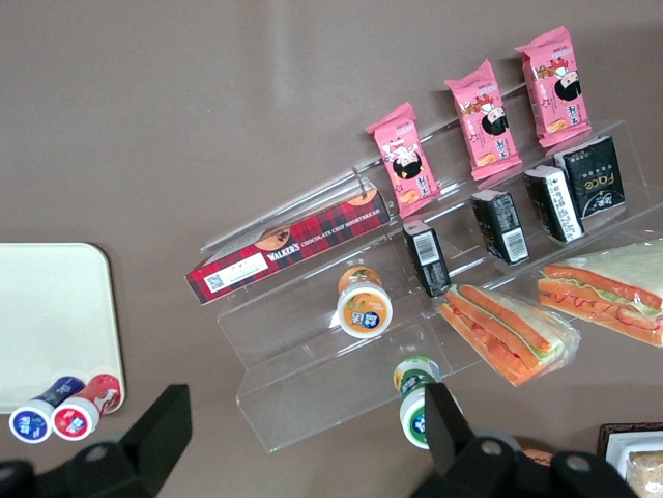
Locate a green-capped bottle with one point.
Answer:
[416,399]

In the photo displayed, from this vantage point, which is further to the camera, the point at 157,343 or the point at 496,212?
the point at 157,343

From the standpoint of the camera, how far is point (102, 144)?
1.743 feet

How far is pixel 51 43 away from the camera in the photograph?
50.5 cm

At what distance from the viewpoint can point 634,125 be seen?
51.9 cm

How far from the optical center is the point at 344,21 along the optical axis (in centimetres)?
49.6

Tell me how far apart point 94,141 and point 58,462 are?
1.690ft

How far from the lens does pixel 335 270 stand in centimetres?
55.0

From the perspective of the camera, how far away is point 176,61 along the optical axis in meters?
0.51

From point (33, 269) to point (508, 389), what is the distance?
721 millimetres

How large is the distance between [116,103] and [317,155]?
0.893 feet

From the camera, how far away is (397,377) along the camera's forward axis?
416mm

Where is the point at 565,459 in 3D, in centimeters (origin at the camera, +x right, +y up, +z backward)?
(5.3, -4.9, -9.2)

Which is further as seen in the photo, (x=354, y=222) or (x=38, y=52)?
(x=38, y=52)

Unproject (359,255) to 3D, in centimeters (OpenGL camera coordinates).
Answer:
(3.2, -0.8, -53.9)

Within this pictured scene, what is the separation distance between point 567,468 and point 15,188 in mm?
686

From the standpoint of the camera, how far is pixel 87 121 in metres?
0.53

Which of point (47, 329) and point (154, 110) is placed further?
point (47, 329)
